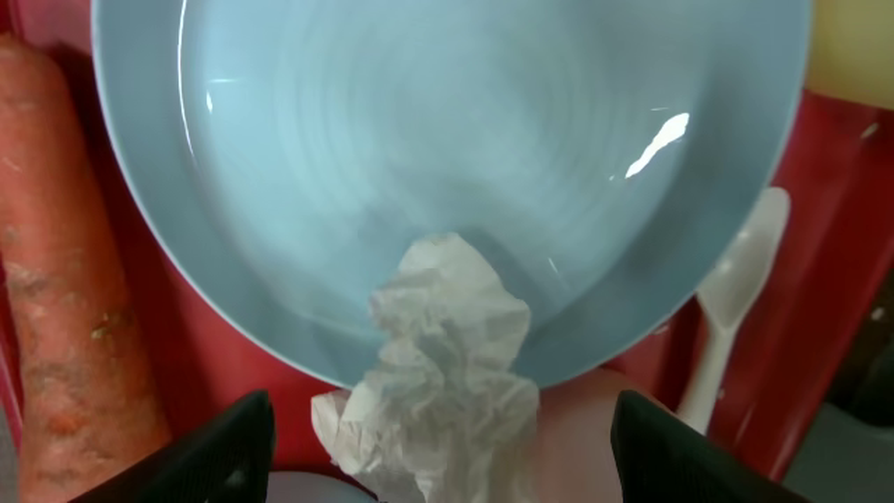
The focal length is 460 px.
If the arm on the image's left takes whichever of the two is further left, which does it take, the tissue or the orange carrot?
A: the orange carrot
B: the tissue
A
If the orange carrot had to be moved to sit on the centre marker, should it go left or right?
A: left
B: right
B
